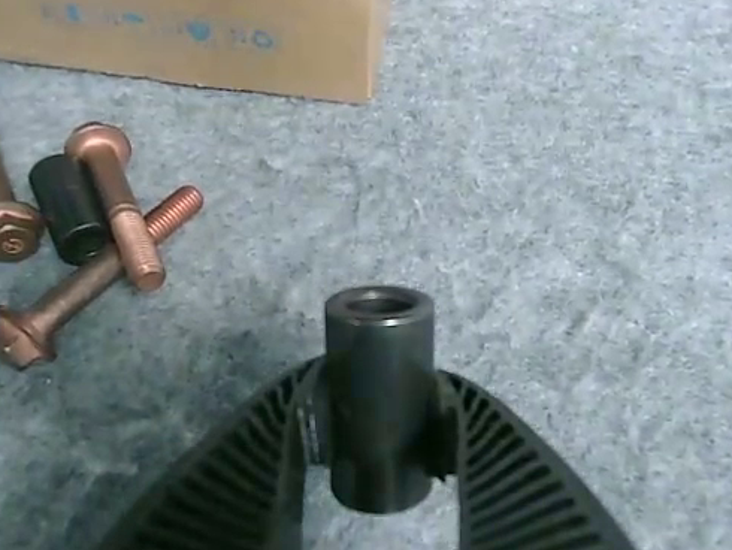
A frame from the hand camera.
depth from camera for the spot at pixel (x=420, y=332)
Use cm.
Its depth is about 11.7 cm.
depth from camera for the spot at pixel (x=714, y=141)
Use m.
The depth is 0.244 m.
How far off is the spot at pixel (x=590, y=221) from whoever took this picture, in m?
I'd say 0.223 m.
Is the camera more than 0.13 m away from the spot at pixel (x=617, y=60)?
Yes.
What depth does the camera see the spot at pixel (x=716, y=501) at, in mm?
Roughly 171 mm from the viewpoint.
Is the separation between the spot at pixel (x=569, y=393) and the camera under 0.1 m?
No.
